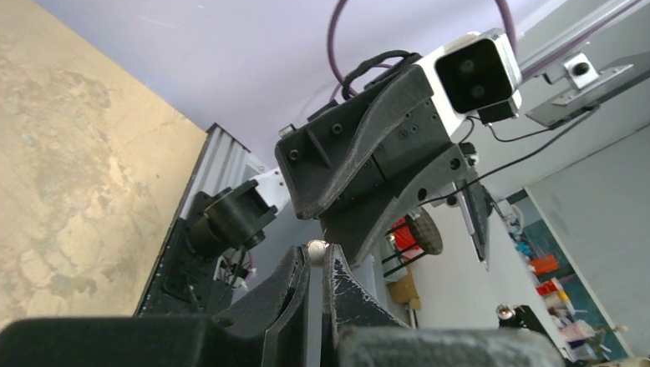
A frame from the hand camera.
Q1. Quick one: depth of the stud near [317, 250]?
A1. 132 mm

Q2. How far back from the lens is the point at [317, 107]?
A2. 744 mm

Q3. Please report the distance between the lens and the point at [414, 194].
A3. 207 mm

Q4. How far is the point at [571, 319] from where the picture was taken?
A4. 2238 mm

